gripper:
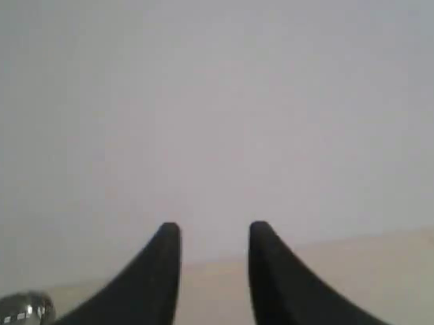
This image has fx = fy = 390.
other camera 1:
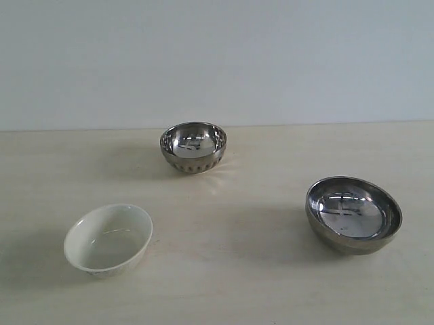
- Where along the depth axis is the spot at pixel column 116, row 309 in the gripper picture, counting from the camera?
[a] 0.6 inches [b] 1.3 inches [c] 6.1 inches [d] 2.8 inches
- d
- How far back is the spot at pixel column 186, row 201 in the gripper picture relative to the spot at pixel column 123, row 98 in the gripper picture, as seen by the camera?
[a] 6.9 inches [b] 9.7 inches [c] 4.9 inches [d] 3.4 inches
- d
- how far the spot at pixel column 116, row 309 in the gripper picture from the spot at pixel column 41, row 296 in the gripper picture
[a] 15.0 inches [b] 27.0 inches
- b
